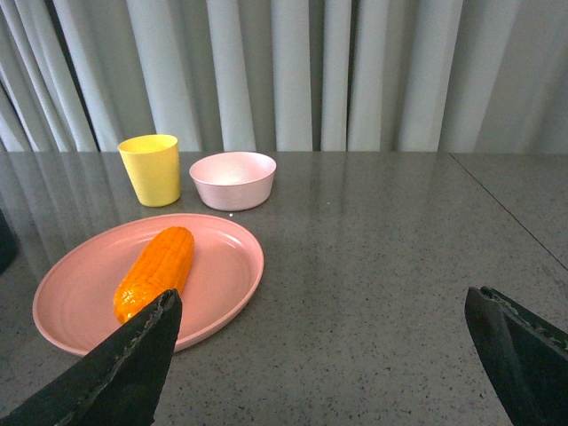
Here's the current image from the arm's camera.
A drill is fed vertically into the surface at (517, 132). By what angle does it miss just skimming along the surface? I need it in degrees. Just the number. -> 4
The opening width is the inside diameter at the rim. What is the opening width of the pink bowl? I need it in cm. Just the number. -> 11.8
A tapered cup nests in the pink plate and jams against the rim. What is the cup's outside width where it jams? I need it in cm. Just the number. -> 19.4
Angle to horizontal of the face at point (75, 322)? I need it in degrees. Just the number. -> 15
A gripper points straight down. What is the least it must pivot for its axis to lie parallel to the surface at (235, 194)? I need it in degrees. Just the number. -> 18
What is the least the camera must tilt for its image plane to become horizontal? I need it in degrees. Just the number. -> 61
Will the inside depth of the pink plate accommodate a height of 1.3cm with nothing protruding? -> Yep.
